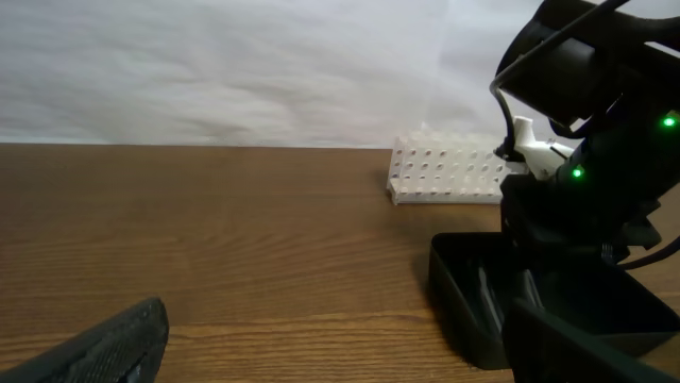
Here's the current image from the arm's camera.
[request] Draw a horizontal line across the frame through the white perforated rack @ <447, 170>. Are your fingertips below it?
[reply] Yes.
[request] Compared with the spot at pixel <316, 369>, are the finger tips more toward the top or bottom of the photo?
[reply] The finger tips are nearer the top of the photo than the spot at pixel <316, 369>.
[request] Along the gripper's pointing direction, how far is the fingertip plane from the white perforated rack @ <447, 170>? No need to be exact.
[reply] 38 centimetres or so.
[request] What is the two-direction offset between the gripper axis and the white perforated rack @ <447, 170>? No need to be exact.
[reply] Move 15 centimetres right and 11 centimetres down.
